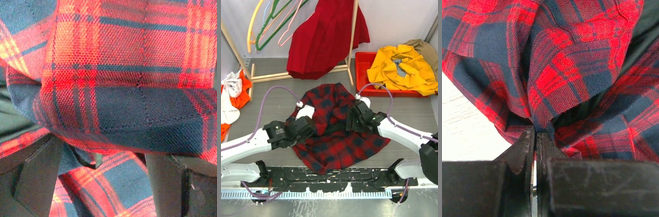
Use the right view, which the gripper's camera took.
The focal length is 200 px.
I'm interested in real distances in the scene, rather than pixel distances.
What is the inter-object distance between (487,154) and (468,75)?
12.9 cm

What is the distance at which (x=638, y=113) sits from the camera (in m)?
0.209

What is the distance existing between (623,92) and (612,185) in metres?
0.195

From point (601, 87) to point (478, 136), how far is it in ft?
0.633

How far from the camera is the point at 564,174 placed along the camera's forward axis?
0.117ft

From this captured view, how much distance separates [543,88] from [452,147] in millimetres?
208

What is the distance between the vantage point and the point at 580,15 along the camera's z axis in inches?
6.85

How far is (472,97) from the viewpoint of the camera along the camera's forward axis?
0.689 ft

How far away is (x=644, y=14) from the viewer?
0.700 ft

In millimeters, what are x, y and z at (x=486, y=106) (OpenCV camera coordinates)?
(-70, -2, 210)

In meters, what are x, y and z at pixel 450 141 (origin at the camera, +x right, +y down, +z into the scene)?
(-0.149, 0.050, 0.282)

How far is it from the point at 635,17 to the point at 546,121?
5.07 inches

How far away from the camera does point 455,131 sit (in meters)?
0.278

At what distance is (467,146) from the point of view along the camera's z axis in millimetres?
282

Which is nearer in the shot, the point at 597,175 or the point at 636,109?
the point at 597,175

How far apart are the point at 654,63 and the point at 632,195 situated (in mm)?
215

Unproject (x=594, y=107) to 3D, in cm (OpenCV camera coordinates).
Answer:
(4.8, -0.1, 22.0)

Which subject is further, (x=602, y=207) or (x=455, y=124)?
(x=455, y=124)

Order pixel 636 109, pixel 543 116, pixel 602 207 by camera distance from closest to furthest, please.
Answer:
pixel 602 207 < pixel 543 116 < pixel 636 109

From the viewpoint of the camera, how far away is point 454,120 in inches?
10.79

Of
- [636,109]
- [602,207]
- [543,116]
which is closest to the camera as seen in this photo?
[602,207]

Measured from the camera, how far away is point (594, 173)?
37mm

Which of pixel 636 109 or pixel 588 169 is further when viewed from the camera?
pixel 636 109
